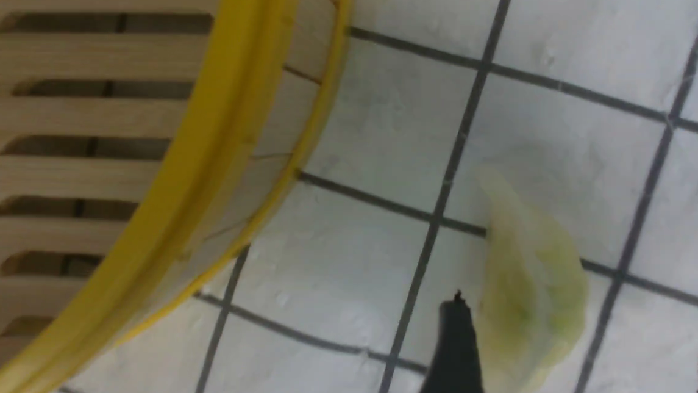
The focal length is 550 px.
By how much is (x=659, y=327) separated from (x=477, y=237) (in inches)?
2.04

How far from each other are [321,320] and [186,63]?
0.075 m

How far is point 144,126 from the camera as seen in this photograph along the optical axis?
0.429 feet

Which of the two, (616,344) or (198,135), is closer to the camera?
(198,135)

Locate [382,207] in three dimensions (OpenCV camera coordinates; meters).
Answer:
(0.009, 0.003, 0.150)

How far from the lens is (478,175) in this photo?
145mm

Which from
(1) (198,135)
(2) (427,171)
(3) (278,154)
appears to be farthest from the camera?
(2) (427,171)

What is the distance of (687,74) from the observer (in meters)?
0.136

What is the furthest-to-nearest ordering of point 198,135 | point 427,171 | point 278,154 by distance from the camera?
point 427,171
point 278,154
point 198,135

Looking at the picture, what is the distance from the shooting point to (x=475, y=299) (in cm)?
14.6

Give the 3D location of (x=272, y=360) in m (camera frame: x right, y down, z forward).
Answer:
(-0.021, 0.046, 0.156)

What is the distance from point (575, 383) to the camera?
14.4 cm

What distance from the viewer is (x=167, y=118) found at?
0.426 feet

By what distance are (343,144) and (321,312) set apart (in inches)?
1.84

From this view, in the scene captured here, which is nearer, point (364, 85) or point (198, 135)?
point (198, 135)

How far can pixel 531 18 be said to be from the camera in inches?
5.58

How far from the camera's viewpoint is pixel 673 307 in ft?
0.457

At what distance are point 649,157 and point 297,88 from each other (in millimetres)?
91

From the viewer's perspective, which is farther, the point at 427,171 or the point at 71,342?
the point at 427,171

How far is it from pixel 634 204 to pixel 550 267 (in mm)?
33

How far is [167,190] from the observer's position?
0.085 metres

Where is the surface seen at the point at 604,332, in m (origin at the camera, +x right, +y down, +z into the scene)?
(0.067, 0.036, 0.142)

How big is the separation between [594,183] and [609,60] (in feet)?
0.103
